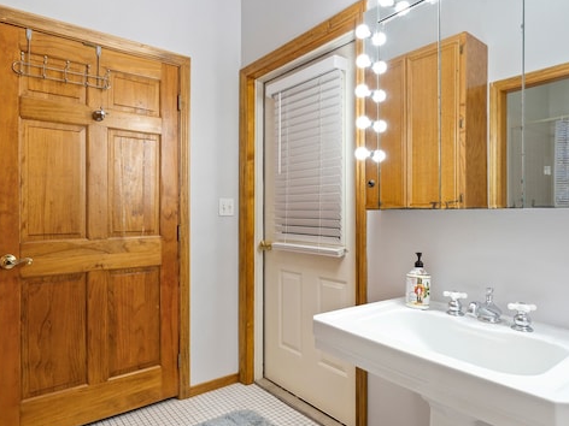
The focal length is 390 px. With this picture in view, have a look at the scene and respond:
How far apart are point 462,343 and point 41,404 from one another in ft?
6.40

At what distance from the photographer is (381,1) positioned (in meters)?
1.64

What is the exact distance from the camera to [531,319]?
121 cm

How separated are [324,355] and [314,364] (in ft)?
0.33

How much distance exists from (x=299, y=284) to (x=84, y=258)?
46.7 inches

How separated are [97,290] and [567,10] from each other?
2.23 meters

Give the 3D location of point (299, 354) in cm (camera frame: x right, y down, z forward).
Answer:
(9, 85, 231)

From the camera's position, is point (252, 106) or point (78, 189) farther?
point (252, 106)

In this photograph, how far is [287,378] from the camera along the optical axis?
2406mm

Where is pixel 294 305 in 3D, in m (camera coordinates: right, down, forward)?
(0.06, 0.56, 2.35)

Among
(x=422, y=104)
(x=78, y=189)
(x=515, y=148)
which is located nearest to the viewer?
(x=515, y=148)

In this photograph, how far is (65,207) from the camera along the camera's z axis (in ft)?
6.42

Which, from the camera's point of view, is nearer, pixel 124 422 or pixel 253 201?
pixel 124 422

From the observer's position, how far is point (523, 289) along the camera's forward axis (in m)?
1.25

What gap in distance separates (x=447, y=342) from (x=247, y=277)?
1.47m

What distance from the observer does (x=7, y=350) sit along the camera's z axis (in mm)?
1788

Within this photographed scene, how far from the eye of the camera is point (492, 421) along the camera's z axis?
832 mm

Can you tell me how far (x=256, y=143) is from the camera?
8.49 ft

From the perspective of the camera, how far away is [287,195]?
2.38m

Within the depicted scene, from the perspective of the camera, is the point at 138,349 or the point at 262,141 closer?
the point at 138,349

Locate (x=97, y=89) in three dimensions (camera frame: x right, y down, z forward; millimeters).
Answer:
(-982, -644, 2058)

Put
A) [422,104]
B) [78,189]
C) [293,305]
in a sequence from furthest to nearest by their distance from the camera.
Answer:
[293,305] > [78,189] > [422,104]

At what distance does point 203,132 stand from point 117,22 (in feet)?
2.39
